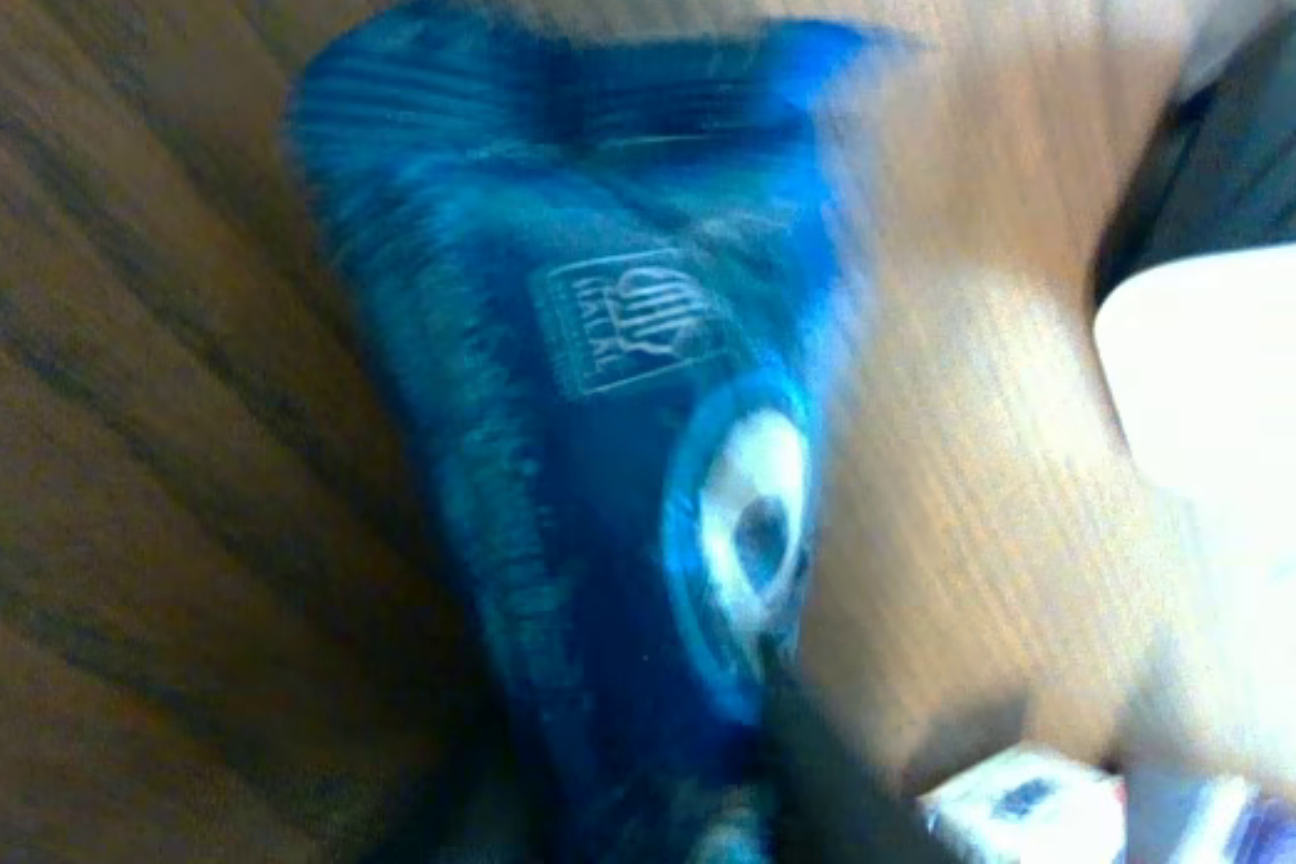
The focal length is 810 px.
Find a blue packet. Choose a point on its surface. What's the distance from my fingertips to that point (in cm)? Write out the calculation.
Where the fingertips would meet: pixel (614, 709), depth ≈ 9.5 cm
Blue packet: pixel (569, 192), depth ≈ 7.5 cm
Forward = object depth − fingertip depth = 7.5 − 9.5 = -2.0 cm
Right of the fingertips ≈ -0.4 cm
Down from the fingertips ≈ -5.5 cm
Total distance = √(forward² + right² + down²) = √((-2.0)² + (-0.4)² + (-5.5)²) = 5.9 cm
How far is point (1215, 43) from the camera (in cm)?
22.5
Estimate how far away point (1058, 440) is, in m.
0.190
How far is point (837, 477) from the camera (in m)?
0.134
